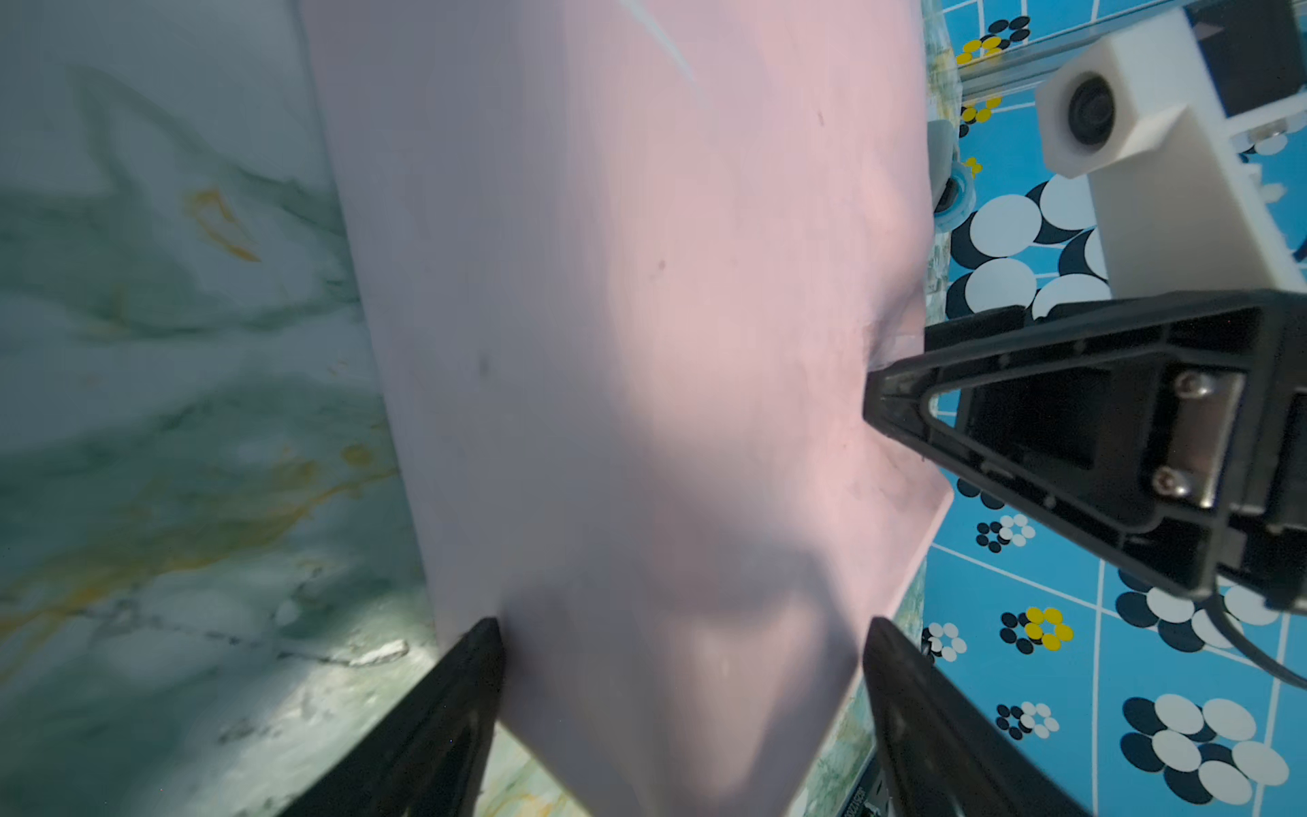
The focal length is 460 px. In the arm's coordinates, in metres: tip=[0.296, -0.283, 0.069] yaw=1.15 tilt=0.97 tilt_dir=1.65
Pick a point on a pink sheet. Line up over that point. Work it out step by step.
Pink sheet: pixel (637, 188)
Spot straight below the gripper: (518, 565)
Offset right in the picture ≈ -0.031 m, ignoring height (the point only appears right of the landing spot because of the viewpoint)
Offset up in the picture ≈ 0.074 m
Picture right, in the arm's axes = (cos(yaw), sin(yaw)) = (cos(1.15), sin(1.15)) = (0.408, 0.913)
Picture up, in the arm's axes = (-sin(yaw), cos(yaw)) = (-0.913, 0.408)
Move = offset right * picture right + offset up * picture up = -0.031 * (0.408, 0.913) + 0.074 * (-0.913, 0.408) = (-0.080, 0.002) m
Target = tip + move = (0.296, -0.283) + (-0.080, 0.002) = (0.216, -0.281) m
Length of the move = sqrt((-0.080)^2 + 0.002^2) = 0.080 m
Lined up before moving (within 0.02 m)? 0.080 >= 0.02, so no
